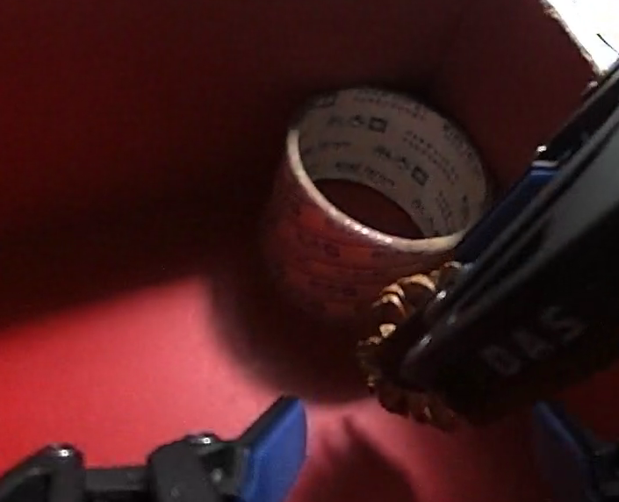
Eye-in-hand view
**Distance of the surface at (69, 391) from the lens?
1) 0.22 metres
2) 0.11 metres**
1) 0.22 metres

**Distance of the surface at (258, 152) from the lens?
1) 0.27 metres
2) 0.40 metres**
1) 0.27 metres

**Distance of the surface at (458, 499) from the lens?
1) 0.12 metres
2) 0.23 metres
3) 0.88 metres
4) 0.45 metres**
2) 0.23 metres

